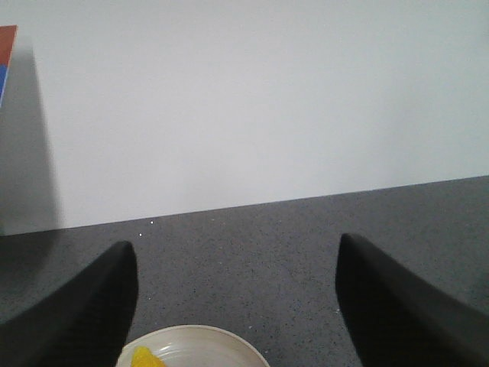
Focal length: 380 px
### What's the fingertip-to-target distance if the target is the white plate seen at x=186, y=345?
roughly 315 millimeters

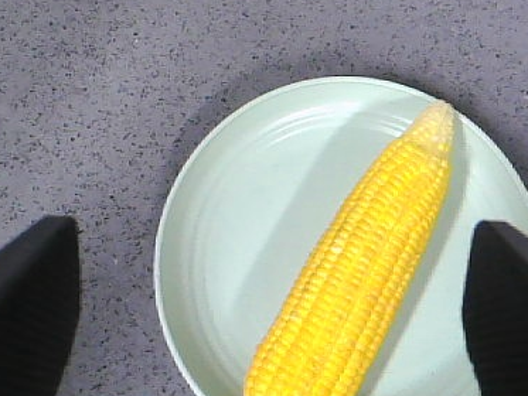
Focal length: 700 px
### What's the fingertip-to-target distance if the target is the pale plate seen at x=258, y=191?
roughly 275 millimeters

